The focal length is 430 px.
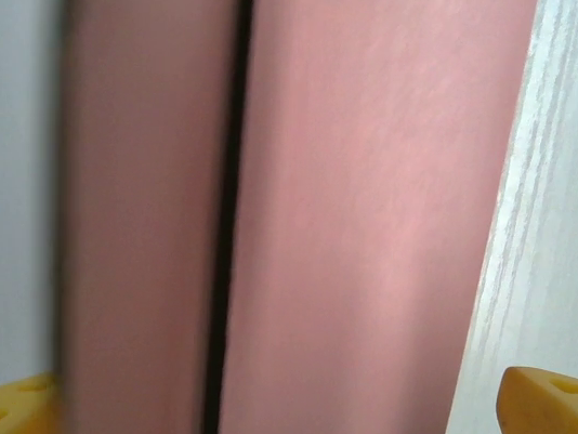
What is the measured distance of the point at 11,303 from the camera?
0.573 feet

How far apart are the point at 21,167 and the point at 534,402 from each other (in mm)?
183

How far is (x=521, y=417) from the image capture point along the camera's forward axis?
0.270 feet

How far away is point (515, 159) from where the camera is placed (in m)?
0.161

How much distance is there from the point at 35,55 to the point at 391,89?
0.432 feet

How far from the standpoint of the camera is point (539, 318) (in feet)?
0.558

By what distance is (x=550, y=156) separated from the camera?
0.526 feet

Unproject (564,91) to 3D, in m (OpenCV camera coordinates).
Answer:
(0.104, -0.047, 0.157)

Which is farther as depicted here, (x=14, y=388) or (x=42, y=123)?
(x=42, y=123)

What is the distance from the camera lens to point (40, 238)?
0.559ft

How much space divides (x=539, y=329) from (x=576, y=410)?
0.390 ft

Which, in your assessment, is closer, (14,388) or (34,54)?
(14,388)

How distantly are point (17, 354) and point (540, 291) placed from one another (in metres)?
0.218

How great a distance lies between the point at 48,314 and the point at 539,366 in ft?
0.677

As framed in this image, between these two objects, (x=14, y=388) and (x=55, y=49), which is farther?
(x=55, y=49)

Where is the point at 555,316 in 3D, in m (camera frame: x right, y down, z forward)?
(0.111, 0.041, 0.170)

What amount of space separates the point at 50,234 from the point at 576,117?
210 mm

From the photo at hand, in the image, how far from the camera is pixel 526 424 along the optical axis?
3.15 inches

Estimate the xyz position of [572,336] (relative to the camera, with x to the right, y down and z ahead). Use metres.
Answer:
(0.118, 0.050, 0.171)

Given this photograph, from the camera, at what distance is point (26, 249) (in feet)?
0.562

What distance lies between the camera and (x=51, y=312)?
0.175m
